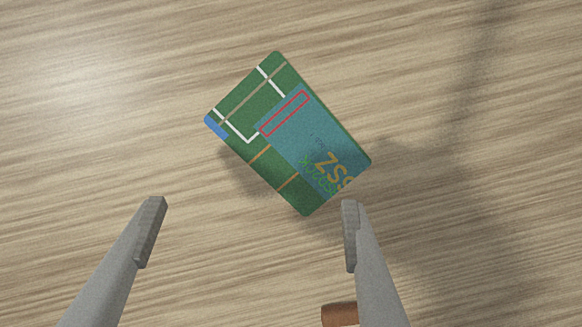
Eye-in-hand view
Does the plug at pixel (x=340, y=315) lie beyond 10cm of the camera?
yep
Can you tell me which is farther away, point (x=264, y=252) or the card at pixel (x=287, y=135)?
Point (x=264, y=252).
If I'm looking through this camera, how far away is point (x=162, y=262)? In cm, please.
Somewhere near 20.4cm.
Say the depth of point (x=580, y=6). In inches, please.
Depth: 6.8in.
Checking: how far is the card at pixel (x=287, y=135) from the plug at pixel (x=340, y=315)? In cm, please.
Best guess: 13.3cm.
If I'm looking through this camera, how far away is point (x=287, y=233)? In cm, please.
Looks like 20.6cm.
